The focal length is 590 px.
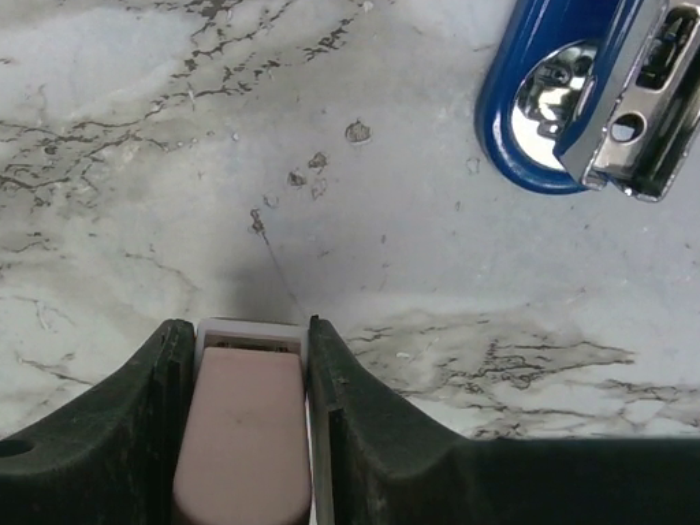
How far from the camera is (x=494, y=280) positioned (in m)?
0.16

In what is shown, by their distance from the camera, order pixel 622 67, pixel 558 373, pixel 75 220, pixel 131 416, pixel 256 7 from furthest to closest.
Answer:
pixel 558 373 → pixel 75 220 → pixel 256 7 → pixel 622 67 → pixel 131 416

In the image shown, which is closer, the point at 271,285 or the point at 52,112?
the point at 52,112

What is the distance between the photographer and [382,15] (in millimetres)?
128

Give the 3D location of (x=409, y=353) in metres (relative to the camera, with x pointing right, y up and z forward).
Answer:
(0.017, -0.026, 0.177)

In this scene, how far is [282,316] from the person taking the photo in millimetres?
171

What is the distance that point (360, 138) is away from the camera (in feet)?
0.47

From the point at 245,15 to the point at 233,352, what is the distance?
7.4cm

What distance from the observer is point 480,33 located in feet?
0.43

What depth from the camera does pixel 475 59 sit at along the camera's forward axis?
133 millimetres

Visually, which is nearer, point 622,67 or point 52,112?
point 622,67

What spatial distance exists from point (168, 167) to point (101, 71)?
0.03 metres

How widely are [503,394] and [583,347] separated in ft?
0.09

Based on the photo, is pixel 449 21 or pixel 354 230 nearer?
pixel 449 21

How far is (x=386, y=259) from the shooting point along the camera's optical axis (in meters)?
0.16

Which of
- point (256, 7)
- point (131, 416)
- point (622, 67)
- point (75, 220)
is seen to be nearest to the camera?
point (131, 416)

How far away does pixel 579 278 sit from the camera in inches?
6.40

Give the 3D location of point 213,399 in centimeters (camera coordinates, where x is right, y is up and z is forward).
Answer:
(-2.5, -2.5, 10.8)

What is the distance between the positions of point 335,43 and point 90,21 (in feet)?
0.18

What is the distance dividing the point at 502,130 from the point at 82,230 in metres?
0.11

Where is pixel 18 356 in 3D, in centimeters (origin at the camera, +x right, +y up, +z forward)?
(-10.8, -3.1, 18.1)

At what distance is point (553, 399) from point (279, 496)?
0.391 feet

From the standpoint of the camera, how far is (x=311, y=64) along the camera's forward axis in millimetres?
134
